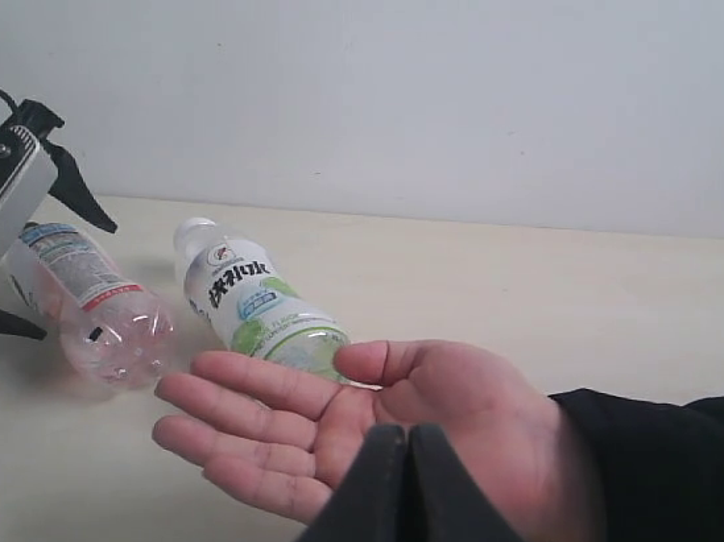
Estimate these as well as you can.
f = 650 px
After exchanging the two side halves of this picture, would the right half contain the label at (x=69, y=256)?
Yes.
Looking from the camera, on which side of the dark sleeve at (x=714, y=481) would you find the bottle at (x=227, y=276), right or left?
Left.
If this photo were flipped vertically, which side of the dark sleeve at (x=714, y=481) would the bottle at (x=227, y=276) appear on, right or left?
Left.
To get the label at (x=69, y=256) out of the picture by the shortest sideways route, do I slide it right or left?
Left.
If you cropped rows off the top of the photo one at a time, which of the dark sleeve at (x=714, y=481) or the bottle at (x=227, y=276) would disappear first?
The bottle.
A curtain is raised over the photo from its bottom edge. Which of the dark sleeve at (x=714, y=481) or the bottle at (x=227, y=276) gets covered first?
The dark sleeve.
